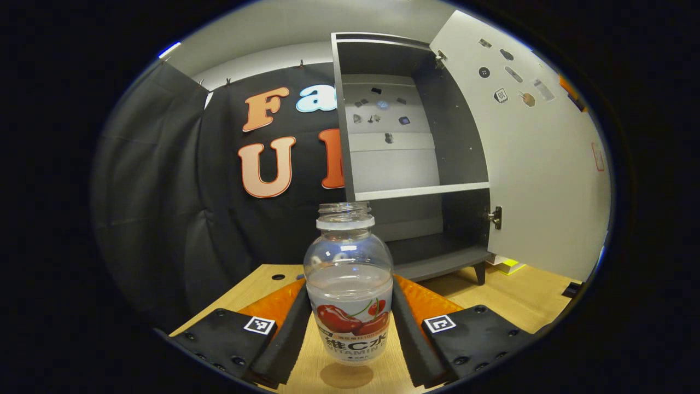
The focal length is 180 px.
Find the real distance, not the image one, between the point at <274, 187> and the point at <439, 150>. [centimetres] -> 73.4
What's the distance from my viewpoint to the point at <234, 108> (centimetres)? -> 77.1
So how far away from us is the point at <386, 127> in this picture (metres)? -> 0.618
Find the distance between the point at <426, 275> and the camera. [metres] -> 0.320
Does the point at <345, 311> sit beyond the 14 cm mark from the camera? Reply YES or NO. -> NO
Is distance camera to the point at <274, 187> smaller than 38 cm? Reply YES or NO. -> NO
